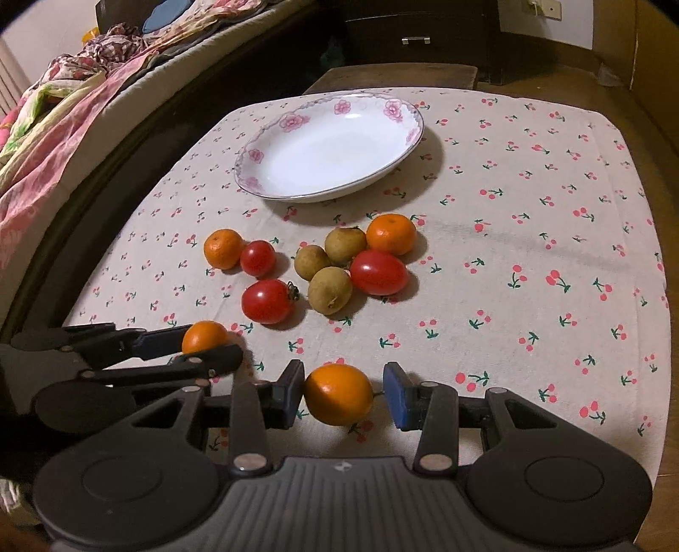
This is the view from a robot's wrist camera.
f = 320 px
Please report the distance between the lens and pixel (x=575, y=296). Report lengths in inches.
6.6 inches

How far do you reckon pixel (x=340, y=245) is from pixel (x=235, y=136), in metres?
0.317 metres

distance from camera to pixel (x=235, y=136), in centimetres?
40.2 centimetres

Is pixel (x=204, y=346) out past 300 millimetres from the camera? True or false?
false

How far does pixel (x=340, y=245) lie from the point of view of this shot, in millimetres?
211 millimetres

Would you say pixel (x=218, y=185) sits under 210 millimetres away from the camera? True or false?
false

